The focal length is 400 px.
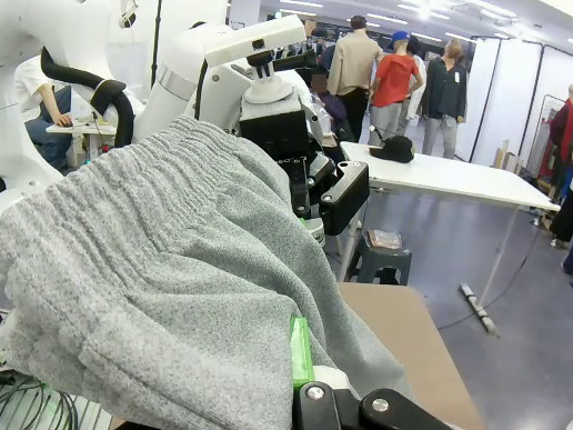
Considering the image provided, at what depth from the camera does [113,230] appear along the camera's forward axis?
10.1cm

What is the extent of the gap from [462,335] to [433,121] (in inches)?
110.78

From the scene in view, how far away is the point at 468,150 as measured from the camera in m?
5.595

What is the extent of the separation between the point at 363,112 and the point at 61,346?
4241 mm

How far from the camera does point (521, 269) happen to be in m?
2.895

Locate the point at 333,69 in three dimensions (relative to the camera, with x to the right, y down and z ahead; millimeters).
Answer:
(482, -1497, 3952)

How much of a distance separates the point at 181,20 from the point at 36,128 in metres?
1.846

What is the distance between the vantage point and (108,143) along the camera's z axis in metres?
2.187

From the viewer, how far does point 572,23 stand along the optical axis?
3765mm

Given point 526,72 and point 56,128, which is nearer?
point 56,128

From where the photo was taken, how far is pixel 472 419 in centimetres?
56.8

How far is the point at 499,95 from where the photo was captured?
4967 millimetres

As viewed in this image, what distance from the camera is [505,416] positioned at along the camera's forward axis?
156.1cm

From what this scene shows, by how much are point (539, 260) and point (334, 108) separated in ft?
7.945

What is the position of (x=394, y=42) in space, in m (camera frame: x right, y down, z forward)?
(1.056, -1.698, 3.627)

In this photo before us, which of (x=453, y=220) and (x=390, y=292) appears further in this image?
(x=453, y=220)
